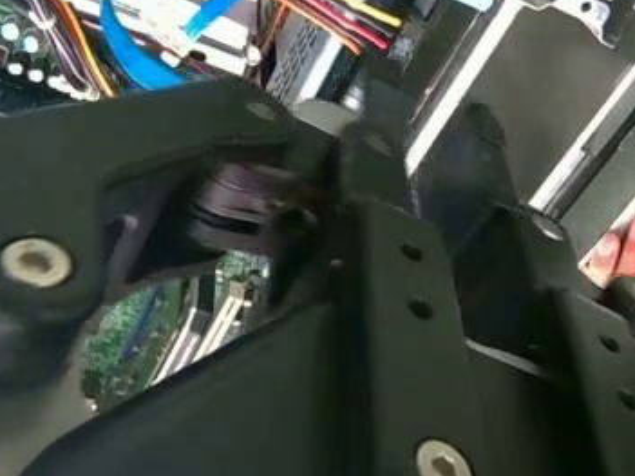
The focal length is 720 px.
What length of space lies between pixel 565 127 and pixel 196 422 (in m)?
0.20

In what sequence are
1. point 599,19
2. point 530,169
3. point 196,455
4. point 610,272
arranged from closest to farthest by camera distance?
point 196,455 → point 599,19 → point 530,169 → point 610,272

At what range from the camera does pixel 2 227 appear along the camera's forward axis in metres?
0.07

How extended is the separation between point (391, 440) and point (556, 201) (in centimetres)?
17.5

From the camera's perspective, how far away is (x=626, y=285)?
0.386 feet

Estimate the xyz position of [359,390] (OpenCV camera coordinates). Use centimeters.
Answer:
(0.4, 1.5, 7.2)

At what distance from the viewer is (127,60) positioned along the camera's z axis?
177mm

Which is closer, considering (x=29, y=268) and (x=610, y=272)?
(x=29, y=268)

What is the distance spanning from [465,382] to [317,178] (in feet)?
0.17

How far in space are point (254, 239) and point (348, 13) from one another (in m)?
0.10

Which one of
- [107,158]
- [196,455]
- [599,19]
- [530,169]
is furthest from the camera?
[530,169]

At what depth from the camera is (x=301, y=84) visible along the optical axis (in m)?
0.22

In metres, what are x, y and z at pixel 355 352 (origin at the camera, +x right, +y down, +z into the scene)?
(0.004, 0.012, 0.077)

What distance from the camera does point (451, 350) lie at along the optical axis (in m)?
0.08

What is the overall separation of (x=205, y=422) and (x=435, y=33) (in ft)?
0.52

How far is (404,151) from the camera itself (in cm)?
12.2

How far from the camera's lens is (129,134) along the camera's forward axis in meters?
0.09

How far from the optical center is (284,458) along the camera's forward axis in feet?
0.23

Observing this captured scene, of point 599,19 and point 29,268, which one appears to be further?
point 599,19

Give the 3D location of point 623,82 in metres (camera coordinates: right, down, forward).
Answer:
(0.089, -0.045, 0.199)

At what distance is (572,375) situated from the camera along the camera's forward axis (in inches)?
3.38

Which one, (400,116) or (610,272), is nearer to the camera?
(400,116)

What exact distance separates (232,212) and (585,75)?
0.17m
